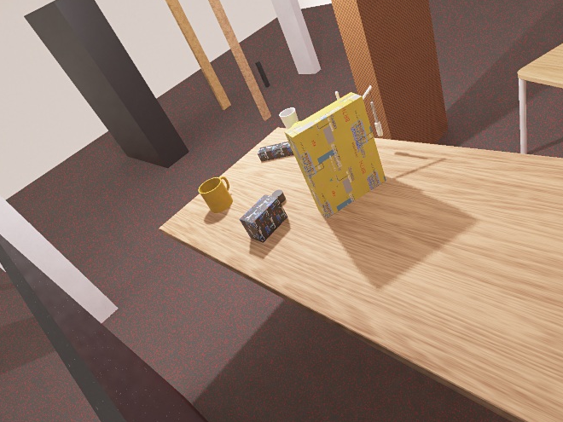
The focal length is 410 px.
> So how far away from us is the mug seen at (217,196) in this picture (m)?
1.375 meters
> What distance separates point (301,192) from the camera (m)?
1.310 meters
> Please tell me the depth of point (297,140) as seen from the camera. I need it in m.
1.012 meters
> In this image, is point (336,329) over 4 meters away from the camera?
no
> Compute the depth of the box seen at (264,218) in camera coordinates. I need it in m.
1.169 meters
> Which is the closer of the two, point (353,125) or point (211,199)?
point (353,125)
> In this picture, how far from the camera is point (533,176) (m)?
0.969 meters
> Between the mug seen at (217,196) and the box seen at (264,218), what's the distance (m)?
0.273 meters
